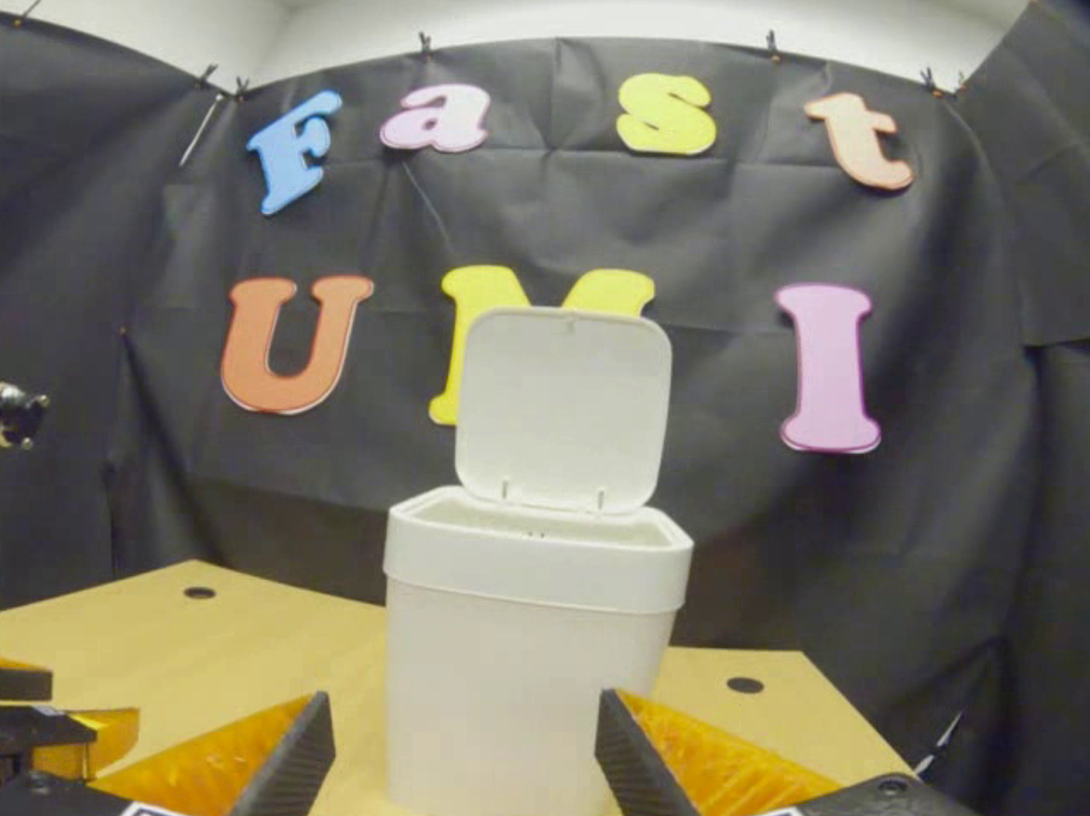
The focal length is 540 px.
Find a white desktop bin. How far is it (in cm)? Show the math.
Location: (531, 553)
Opposite edges: (386, 554), (685, 584)
Size in the image = √((685 - 386)² + (584 - 554)²) = 301 px
Physical size ≈ 19.3 cm
Depth = focal length · physical size / size in the image = 540 · 19.3 / 301 = 34.6 cm
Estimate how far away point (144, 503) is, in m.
1.034
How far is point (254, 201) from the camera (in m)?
1.025
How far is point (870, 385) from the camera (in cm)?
68.7
